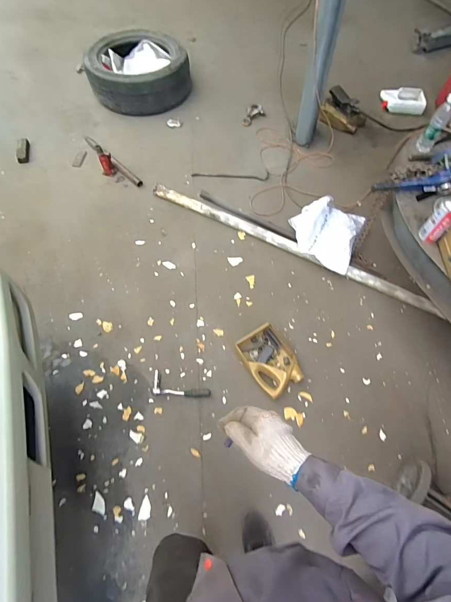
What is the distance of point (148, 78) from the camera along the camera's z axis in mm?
2118

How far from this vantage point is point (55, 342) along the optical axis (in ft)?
5.007

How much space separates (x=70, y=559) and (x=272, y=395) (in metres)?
0.901

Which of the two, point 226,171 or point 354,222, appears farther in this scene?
point 226,171

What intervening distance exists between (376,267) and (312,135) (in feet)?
3.527

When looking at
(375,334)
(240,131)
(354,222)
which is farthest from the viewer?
(240,131)

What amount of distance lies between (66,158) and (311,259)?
65.78 inches

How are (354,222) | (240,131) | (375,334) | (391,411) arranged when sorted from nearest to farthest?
(391,411), (375,334), (354,222), (240,131)

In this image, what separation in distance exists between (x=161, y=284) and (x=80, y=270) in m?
0.433

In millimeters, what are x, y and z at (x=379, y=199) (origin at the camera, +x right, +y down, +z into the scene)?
(677, -444, 1346)

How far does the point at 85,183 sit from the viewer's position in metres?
2.005

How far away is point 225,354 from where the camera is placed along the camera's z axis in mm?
1483

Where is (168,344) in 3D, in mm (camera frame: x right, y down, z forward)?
(-260, 200, 1506)

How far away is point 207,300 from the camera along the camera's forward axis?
5.297 ft

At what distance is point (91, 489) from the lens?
123.9 centimetres

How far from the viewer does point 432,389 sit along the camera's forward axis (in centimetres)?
138.6

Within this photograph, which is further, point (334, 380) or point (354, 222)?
point (354, 222)

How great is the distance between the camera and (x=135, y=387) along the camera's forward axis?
1423 mm

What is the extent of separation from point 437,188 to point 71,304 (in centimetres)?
168.4

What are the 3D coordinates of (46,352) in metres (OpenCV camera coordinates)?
(-0.795, 0.230, 1.493)

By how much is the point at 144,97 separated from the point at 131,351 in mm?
1769

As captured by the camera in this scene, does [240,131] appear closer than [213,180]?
No

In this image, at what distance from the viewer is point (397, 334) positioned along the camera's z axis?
1503 millimetres
